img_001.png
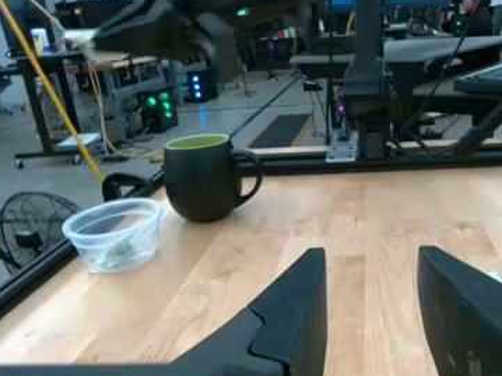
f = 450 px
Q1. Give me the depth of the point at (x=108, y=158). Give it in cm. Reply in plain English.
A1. The point at (x=108, y=158) is at a depth of 391.2 centimetres.

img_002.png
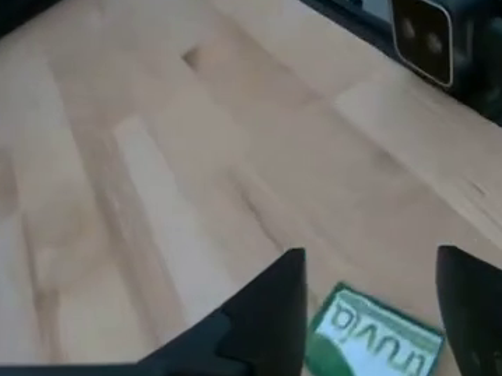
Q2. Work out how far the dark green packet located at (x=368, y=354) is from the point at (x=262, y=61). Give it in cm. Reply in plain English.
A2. The segment joining the dark green packet located at (x=368, y=354) and the point at (x=262, y=61) has a length of 20.6 centimetres.

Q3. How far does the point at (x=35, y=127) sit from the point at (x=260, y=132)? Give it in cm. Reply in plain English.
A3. The distance from the point at (x=260, y=132) to the point at (x=35, y=127) is 20.6 centimetres.

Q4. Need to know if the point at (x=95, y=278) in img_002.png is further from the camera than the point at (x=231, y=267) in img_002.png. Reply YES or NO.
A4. YES.

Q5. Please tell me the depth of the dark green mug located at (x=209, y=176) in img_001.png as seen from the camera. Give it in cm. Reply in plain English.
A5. The depth of the dark green mug located at (x=209, y=176) in img_001.png is 59.6 centimetres.

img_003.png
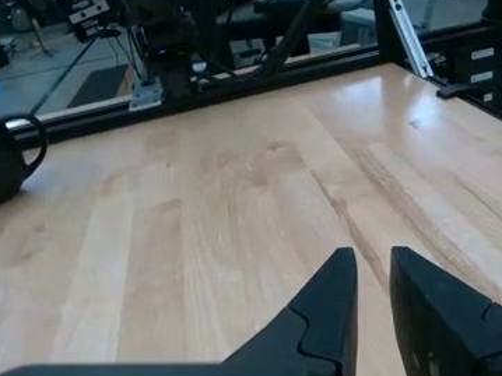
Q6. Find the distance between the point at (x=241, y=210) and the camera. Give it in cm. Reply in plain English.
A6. The distance from the camera to the point at (x=241, y=210) is 44.9 centimetres.

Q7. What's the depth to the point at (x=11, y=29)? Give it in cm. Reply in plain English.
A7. From where the picture was taken, the point at (x=11, y=29) is about 452.5 centimetres away.

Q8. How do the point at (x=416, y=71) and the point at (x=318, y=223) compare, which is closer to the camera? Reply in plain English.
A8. In the depth comparison of the point at (x=416, y=71) and the point at (x=318, y=223), the closer one is the point at (x=318, y=223).

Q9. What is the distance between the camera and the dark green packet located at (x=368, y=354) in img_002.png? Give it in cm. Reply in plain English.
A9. Relative to the camera, the dark green packet located at (x=368, y=354) in img_002.png sits at a depth of 16.1 centimetres.

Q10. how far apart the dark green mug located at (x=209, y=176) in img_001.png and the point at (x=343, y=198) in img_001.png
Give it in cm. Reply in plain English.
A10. A straight line from the dark green mug located at (x=209, y=176) in img_001.png to the point at (x=343, y=198) in img_001.png would be 19.4 centimetres long.

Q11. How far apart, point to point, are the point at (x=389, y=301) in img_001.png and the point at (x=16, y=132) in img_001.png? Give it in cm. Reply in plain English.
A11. A straight line from the point at (x=389, y=301) in img_001.png to the point at (x=16, y=132) in img_001.png would be 574.2 centimetres long.

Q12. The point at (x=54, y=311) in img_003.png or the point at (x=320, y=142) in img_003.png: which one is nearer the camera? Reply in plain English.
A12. In the comparison between the point at (x=54, y=311) in img_003.png and the point at (x=320, y=142) in img_003.png, the closer to the camera is the point at (x=54, y=311) in img_003.png.

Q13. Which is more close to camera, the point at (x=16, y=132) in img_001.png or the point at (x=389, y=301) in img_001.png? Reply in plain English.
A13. Between the point at (x=389, y=301) in img_001.png and the point at (x=16, y=132) in img_001.png, the nearer to the camera turns out to be the point at (x=389, y=301) in img_001.png.

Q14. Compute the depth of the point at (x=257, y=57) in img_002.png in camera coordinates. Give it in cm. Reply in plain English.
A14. The camera depth at the point at (x=257, y=57) in img_002.png is 30.9 centimetres.

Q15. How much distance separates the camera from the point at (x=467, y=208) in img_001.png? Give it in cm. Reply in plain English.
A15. The z-distance from the camera to the point at (x=467, y=208) in img_001.png is 55.0 centimetres.

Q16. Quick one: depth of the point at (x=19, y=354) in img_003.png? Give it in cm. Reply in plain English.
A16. From the look of it, the point at (x=19, y=354) in img_003.png is 35.3 centimetres from the camera.

